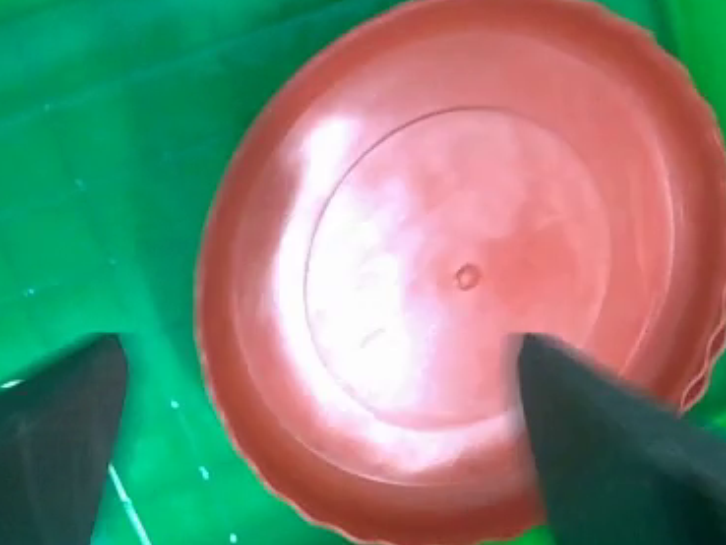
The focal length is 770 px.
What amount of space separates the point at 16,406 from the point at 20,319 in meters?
0.141

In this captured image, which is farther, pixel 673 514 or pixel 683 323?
pixel 683 323

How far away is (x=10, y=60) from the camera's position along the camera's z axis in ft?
0.713

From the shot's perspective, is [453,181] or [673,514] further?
[453,181]

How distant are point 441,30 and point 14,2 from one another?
0.121m

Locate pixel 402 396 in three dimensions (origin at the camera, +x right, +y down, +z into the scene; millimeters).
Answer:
(12, 39, 242)

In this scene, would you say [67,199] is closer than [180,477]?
Yes

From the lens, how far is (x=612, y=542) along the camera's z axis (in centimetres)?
10.3

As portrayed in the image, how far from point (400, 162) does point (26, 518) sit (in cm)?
14.8

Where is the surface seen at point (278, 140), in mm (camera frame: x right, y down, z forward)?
(-24, -37, 215)

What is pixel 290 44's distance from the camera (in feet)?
0.759

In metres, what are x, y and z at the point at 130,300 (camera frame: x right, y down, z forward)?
(-0.072, 0.009, 0.239)

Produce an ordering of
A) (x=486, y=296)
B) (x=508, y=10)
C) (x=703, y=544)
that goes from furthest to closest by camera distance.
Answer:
(x=486, y=296) → (x=508, y=10) → (x=703, y=544)

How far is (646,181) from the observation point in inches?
9.39

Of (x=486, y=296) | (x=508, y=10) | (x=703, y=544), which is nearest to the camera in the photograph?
(x=703, y=544)

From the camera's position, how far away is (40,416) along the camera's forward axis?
0.111m

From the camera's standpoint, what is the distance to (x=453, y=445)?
9.78 inches

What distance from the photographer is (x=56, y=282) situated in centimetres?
23.4

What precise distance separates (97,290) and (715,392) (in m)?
0.218

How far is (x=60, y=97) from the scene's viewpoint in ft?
0.729

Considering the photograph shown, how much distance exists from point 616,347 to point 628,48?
0.093 metres

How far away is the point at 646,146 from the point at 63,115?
0.574ft

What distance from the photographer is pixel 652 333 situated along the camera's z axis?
25.0 cm
